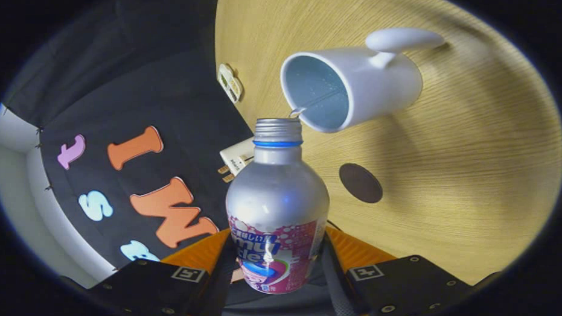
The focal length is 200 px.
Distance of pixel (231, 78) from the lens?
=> 50.7 centimeters
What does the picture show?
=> A gripper holds an open silver bottle with a pink label near the mouth of a tilted white mug, with a light wooden surface and colorful letters on a black background behind them.
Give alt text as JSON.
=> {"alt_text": "A silver bottle with a pink label held by a gripper beneath a tilted white mug, with a wooden surface and colorful letters on black behind"}
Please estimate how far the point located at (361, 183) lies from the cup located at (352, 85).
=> 24.2 centimeters
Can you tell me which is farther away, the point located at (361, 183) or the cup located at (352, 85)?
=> the point located at (361, 183)
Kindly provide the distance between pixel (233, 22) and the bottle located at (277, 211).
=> 46.7 centimeters
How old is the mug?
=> Can't tell from the photo.
